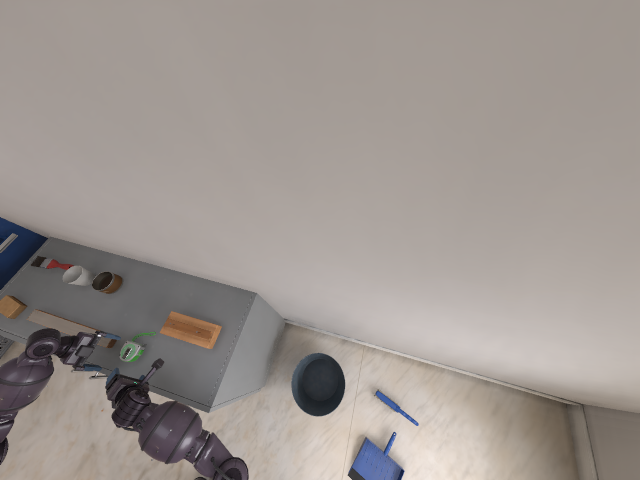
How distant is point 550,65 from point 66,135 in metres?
0.55

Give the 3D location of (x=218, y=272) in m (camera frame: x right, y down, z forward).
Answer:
(-0.394, 0.126, 0.891)

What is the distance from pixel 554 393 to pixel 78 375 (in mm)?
3064

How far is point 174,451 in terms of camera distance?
614 mm

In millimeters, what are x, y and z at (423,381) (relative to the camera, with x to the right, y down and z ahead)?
(693, 947, 1535)

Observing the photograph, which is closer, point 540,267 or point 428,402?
point 540,267

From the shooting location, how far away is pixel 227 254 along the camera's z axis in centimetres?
64.8

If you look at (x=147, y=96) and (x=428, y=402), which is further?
(x=428, y=402)

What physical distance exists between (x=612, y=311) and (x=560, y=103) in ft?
1.37

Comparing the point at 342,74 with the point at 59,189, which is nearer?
the point at 342,74

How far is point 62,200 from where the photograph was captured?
622mm

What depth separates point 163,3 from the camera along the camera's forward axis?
16.1 cm

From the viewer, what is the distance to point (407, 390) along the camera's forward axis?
4.971ft

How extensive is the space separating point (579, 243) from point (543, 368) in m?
0.91

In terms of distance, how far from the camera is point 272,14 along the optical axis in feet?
0.49

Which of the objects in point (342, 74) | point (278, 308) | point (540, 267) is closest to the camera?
point (342, 74)

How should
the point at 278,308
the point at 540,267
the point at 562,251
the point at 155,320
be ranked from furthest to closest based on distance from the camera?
the point at 278,308, the point at 155,320, the point at 540,267, the point at 562,251

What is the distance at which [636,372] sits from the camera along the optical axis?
1.929ft

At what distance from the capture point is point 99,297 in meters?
1.06

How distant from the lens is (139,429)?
631 millimetres

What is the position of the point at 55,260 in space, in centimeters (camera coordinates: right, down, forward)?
(-131.8, 10.2, 114.3)

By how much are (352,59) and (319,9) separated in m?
0.03

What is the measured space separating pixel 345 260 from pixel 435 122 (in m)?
0.32
